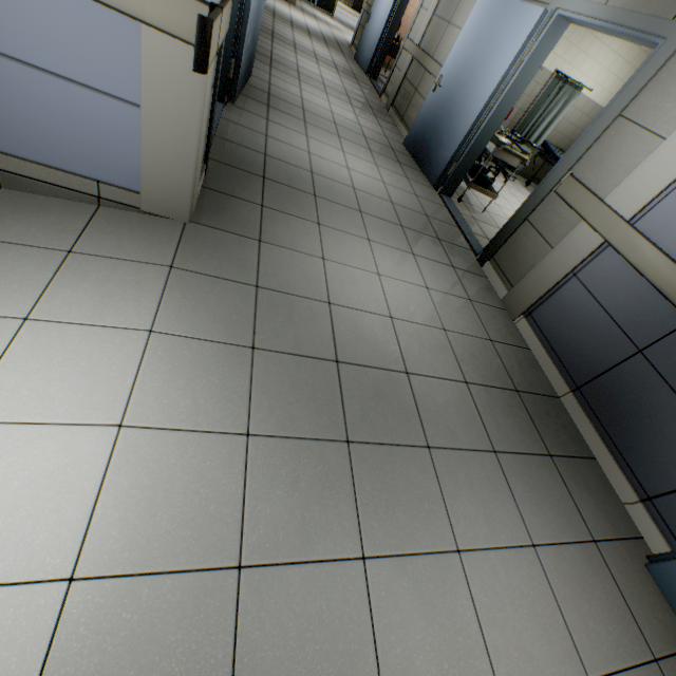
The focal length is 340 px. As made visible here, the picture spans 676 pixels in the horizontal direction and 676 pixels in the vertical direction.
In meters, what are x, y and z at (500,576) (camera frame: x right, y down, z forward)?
(0.76, 1.12, 1.58)

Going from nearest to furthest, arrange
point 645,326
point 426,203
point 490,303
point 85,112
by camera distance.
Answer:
point 85,112, point 645,326, point 490,303, point 426,203

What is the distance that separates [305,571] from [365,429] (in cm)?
71

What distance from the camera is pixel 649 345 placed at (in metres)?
2.29

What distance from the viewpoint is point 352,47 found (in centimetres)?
1070

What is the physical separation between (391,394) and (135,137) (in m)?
2.07

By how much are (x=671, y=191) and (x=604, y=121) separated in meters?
0.93

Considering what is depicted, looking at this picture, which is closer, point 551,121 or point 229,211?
point 229,211

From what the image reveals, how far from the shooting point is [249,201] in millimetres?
2764

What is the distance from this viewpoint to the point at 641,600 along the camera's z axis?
5.96ft

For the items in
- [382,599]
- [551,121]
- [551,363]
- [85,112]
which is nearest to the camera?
[382,599]

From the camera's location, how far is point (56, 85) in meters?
1.68

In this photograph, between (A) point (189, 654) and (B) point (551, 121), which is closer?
(A) point (189, 654)

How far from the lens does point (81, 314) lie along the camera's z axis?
63.5 inches

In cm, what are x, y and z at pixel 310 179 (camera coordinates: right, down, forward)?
(-29, -164, 349)

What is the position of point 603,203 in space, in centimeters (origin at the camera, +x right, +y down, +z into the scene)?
(210, -107, 268)

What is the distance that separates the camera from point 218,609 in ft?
3.66

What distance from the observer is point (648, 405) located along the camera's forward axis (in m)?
2.24

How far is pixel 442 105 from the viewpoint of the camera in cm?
490

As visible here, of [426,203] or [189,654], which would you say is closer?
[189,654]

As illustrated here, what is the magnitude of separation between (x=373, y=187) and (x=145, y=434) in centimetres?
367

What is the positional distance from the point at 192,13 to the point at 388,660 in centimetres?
274

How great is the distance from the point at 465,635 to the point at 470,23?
6408 mm
